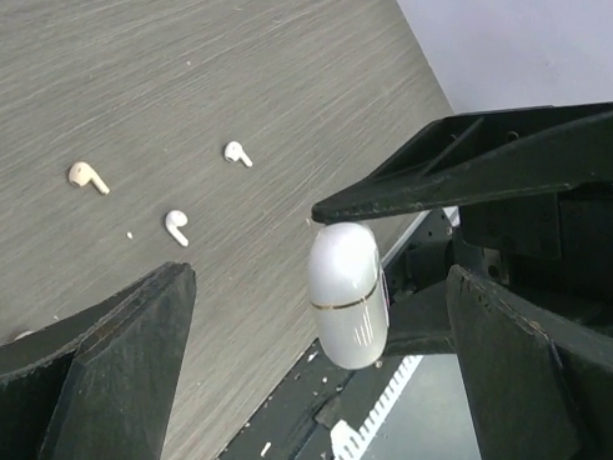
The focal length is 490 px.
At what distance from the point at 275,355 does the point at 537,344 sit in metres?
0.400

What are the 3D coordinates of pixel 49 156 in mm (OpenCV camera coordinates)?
(-191, -54, 370)

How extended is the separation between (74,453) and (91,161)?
0.345 m

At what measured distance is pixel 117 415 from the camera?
0.322 feet

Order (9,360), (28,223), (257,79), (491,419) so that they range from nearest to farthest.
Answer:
(9,360), (491,419), (28,223), (257,79)

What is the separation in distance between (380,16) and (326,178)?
0.272m

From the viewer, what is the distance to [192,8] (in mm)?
468

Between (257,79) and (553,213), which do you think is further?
(257,79)

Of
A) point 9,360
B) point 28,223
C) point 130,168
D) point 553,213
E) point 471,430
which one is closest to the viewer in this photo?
point 9,360

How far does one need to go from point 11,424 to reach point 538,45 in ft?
2.448

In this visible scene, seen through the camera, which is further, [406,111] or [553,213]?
[406,111]

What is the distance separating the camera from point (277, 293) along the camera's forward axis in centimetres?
47.9

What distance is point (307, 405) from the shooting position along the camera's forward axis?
0.477 m

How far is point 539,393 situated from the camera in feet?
0.271

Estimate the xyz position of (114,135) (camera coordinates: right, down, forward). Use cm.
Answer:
(-15.6, -7.7, 40.3)

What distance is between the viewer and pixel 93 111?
39.5 cm

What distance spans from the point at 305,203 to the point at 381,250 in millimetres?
122

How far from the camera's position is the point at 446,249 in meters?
0.553

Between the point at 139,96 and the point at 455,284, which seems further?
the point at 139,96

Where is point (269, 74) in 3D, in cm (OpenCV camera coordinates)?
(-3.9, -16.5, 51.6)

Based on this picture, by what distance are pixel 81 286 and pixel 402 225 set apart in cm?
38.0

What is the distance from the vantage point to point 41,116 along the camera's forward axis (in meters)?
0.371

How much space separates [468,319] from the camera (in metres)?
0.124
